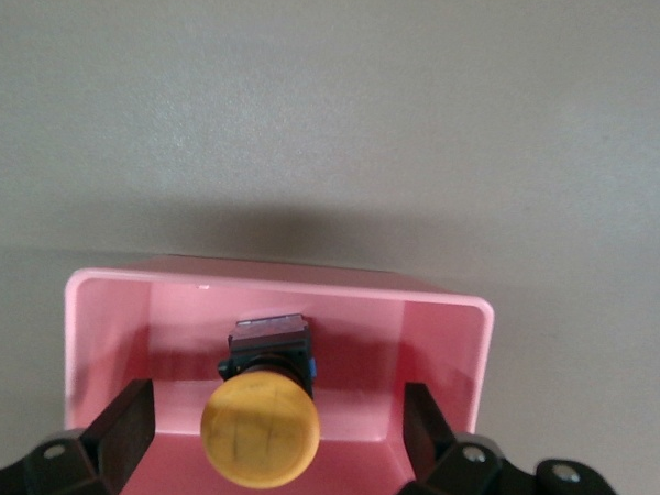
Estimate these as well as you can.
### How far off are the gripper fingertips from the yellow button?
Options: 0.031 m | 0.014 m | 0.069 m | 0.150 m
0.031 m

